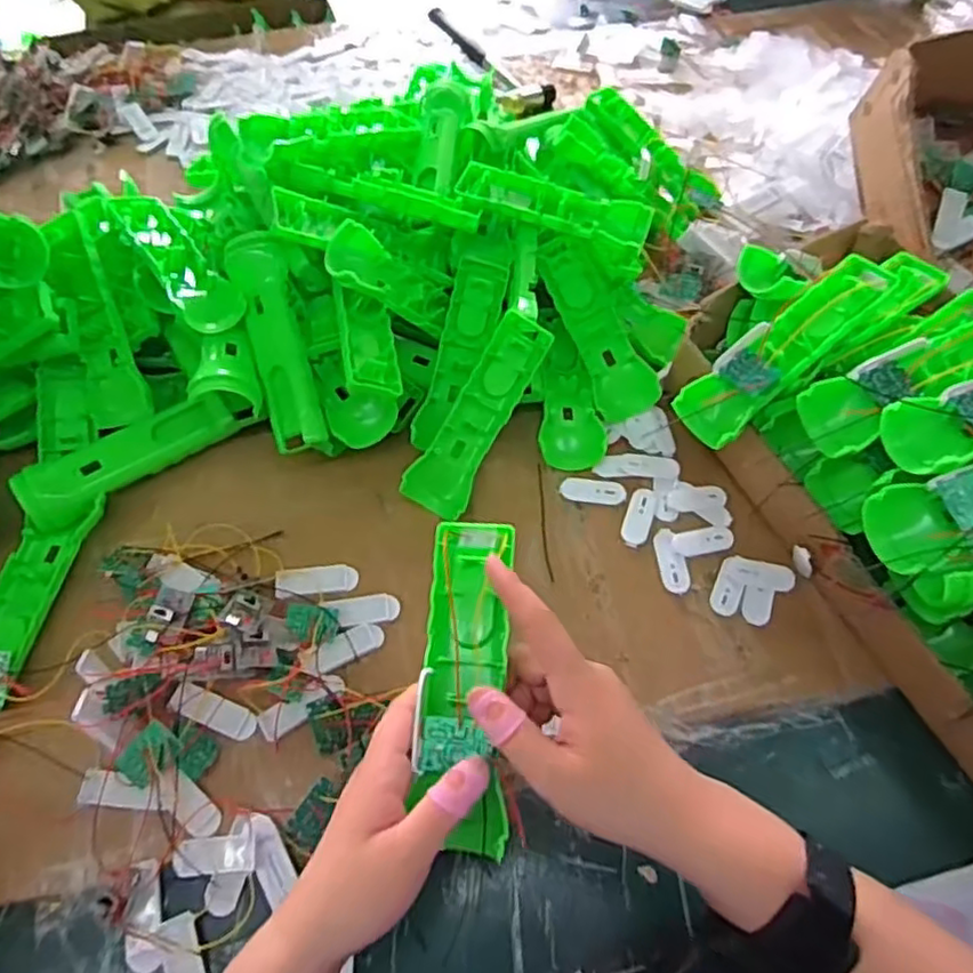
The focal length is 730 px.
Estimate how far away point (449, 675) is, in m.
0.358
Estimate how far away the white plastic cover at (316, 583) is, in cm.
53.3
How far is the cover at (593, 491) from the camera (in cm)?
56.7
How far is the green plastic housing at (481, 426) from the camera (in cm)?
55.4
